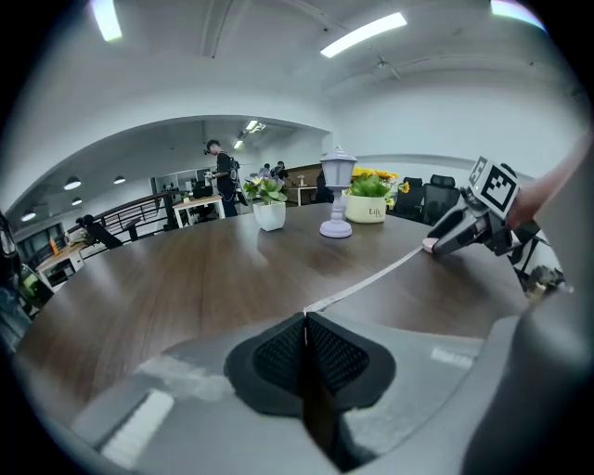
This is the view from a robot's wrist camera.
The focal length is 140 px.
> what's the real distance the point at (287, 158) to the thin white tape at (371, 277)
They're about 552.7 centimetres apart.
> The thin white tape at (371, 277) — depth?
Maybe 17.3 centimetres.
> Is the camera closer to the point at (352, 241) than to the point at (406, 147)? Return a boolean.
True
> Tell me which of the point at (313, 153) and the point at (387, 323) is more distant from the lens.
The point at (313, 153) sits farther back.
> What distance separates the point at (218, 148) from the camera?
Roughly 173.1 centimetres.
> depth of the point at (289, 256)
Close to 23.7 centimetres.
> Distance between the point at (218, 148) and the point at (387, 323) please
Close to 258.7 centimetres.
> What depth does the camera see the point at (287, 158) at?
468.8 centimetres from the camera.
